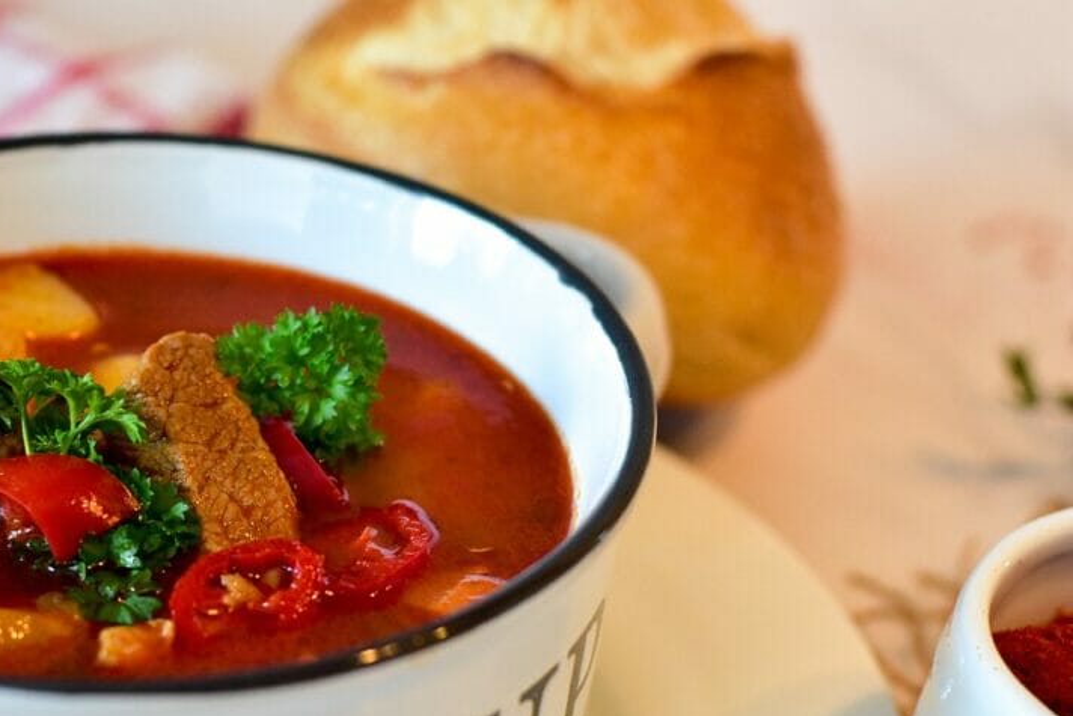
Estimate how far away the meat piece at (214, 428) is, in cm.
33.8
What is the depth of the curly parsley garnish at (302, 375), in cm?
34.9
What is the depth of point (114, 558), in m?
0.325
